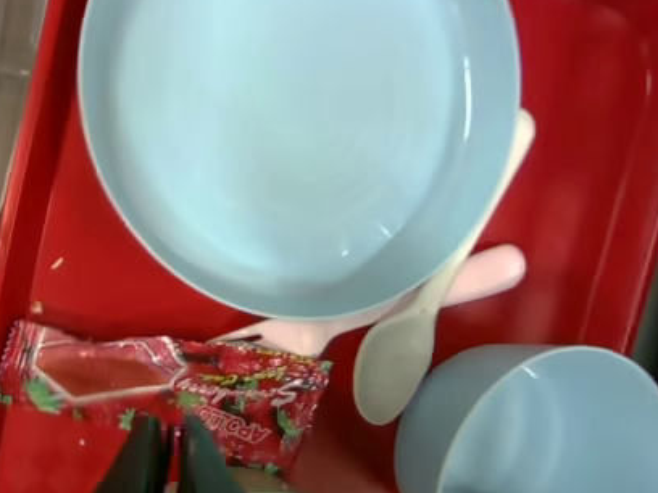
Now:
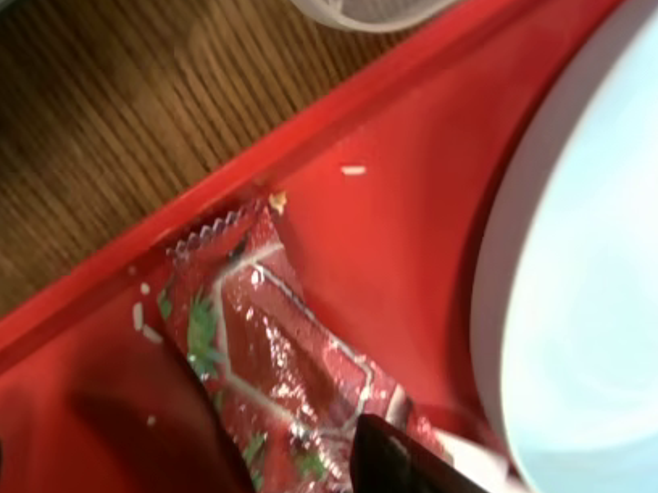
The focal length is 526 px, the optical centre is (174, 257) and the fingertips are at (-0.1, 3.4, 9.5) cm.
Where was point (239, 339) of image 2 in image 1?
[66, 380]
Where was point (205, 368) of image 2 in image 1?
[54, 406]
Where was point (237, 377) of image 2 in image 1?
[82, 397]
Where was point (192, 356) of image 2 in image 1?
[42, 406]
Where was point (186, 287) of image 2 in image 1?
[13, 381]
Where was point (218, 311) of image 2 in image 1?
[43, 377]
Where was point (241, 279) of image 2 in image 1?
[41, 356]
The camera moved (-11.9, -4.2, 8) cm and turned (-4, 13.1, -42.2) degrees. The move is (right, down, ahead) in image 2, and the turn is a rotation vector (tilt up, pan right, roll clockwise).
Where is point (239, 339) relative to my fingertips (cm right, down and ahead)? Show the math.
Same point in image 1: (66, 380)
Lens distortion: small
Corrected for the turn = (66, 380) rotated by (4, -13.1, 42.2) degrees = (-104, 197)
Parallax in x = -104 - 239 = -343 px
Pixels from centre = -104 - 174 = -278 px
Depth = (focal length * move right - pixels from centre * move ahead) / parallax = (526 * (-11.9) - (-278) * 8) / (-343) = (-6259.4 - (-2224)) / (-343) = -4035.4 / (-343) = 11.8 cm
Right of the camera = (x - centre x) * depth / focal length = (239 - 174) * 11.8 / 526 = 1.5 cm
Down from the camera = (y - centre y) * depth / focal length = (339 - 257) * 11.8 / 526 = 1.8 cm
From the fingertips = (right, down, depth) - fingertips = (1.5, 1.8, 11.8) - (-0.1, 3.4, 9.5) = (1.6, -1.6, 2.3) cm
Would the fingertips close on that exact spot? no
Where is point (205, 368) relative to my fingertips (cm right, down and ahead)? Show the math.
Same point in image 1: (54, 406)
Lens distortion: small
Corrected for the turn = (54, 406) rotated by (4, -13.1, 42.2) degrees = (-134, 209)
Parallax in x = -134 - 205 = -339 px
Pixels from centre = -134 - 174 = -308 px
Depth = (focal length * move right - pixels from centre * move ahead) / parallax = (526 * (-11.9) - (-308) * 8) / (-339) = (-6259.4 - (-2464)) / (-339) = -3795.4 / (-339) = 11.2 cm
Right of the camera = (x - centre x) * depth / focal length = (205 - 174) * 11.2 / 526 = 0.7 cm
Down from the camera = (y - centre y) * depth / focal length = (368 - 257) * 11.2 / 526 = 2.4 cm
From the fingertips = (right, down, depth) - fingertips = (0.7, 2.4, 11.2) - (-0.1, 3.4, 9.5) = (0.8, -1.0, 1.7) cm
Would the fingertips close on that exact spot? no
